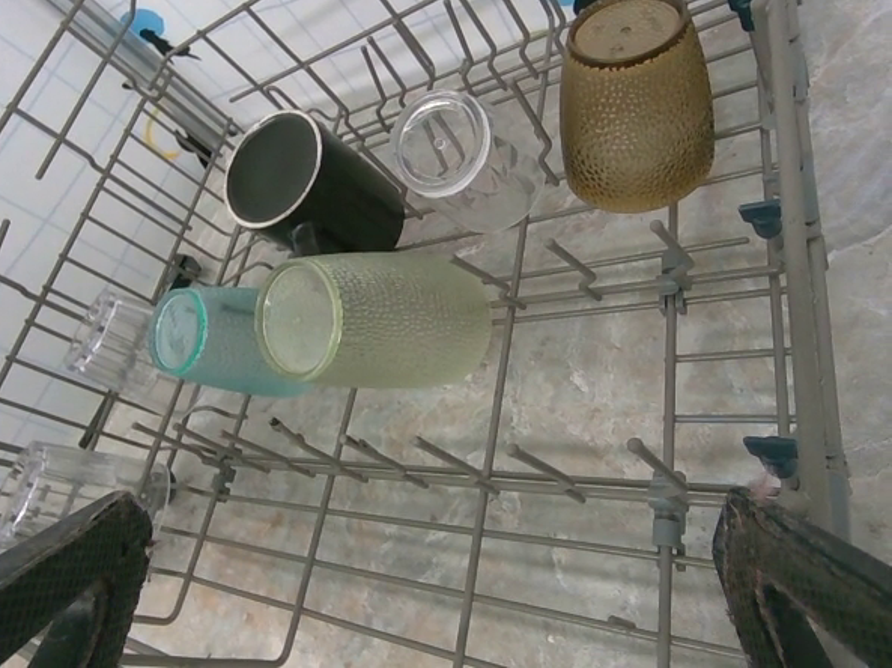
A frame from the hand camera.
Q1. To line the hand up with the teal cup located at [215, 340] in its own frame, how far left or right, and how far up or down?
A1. 125 mm left / 98 mm down

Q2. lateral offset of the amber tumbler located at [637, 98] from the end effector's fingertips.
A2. 87 mm right

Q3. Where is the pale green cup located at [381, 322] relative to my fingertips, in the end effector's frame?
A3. 21 mm left / 55 mm down / 175 mm forward

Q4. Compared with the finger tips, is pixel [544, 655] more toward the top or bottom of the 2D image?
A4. bottom

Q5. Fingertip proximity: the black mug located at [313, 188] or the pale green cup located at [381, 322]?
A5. the pale green cup

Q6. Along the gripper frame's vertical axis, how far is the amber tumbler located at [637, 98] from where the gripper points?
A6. 45 mm up

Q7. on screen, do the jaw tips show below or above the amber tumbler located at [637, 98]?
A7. below

